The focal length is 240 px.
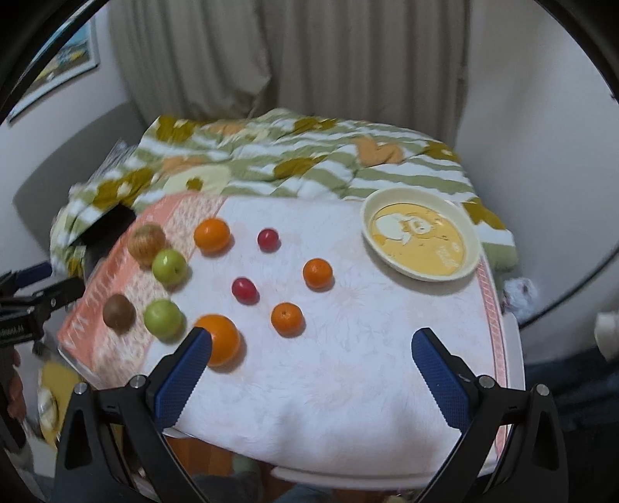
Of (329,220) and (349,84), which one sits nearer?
(329,220)

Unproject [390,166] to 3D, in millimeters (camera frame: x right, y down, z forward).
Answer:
(316, -384, 842)

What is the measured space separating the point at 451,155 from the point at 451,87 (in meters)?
0.49

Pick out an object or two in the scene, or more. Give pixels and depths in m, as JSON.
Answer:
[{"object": "tangerine", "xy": [286, 318], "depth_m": 0.254}, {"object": "yellow bowl", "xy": [420, 240], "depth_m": 0.345}]

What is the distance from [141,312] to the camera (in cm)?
28.9

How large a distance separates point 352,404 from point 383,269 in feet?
0.60

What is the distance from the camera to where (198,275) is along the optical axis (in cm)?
32.7

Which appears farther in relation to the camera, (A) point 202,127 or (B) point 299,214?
(A) point 202,127

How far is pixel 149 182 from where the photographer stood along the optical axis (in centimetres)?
84.8

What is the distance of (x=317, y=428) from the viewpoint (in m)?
0.20

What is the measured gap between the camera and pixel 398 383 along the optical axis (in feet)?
0.74

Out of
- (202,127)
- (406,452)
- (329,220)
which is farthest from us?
(202,127)

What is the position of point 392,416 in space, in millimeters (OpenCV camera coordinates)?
(88, 161, 203)

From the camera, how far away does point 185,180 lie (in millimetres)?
772

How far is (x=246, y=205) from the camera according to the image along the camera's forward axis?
42.0cm

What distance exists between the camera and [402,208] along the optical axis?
15.30 inches

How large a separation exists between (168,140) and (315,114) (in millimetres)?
897

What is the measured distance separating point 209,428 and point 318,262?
0.24 m
